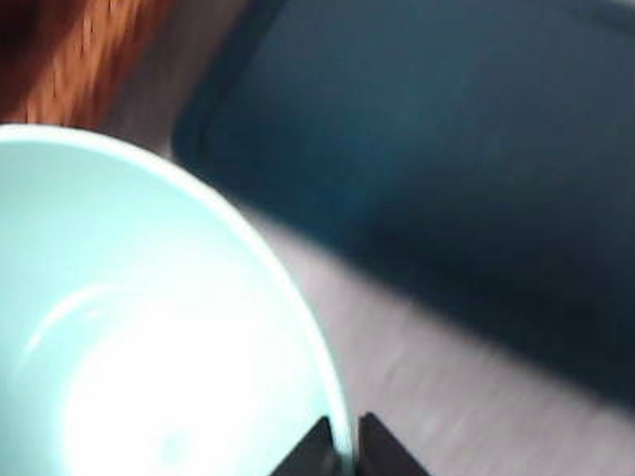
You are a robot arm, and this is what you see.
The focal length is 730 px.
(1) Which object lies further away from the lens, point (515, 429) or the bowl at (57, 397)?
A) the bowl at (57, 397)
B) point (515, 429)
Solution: B
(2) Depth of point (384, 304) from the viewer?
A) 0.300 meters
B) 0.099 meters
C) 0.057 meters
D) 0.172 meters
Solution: A
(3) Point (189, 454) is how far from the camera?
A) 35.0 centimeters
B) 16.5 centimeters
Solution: B
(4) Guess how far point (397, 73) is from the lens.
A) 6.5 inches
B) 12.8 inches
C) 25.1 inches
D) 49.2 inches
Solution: B
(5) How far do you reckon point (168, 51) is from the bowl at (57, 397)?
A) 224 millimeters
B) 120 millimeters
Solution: A
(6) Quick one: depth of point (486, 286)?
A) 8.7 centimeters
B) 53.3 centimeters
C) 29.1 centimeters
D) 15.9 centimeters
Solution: C
